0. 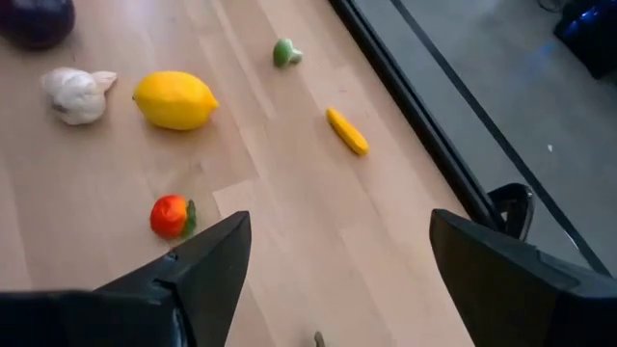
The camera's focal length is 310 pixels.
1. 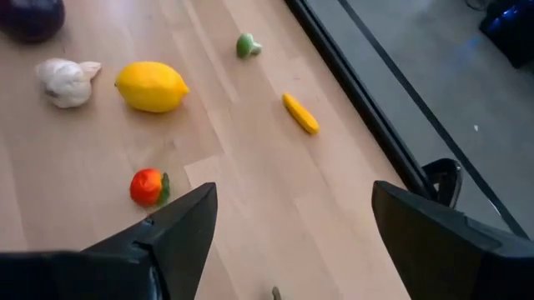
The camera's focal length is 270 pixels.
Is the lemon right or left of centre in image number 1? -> left
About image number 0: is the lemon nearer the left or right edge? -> left
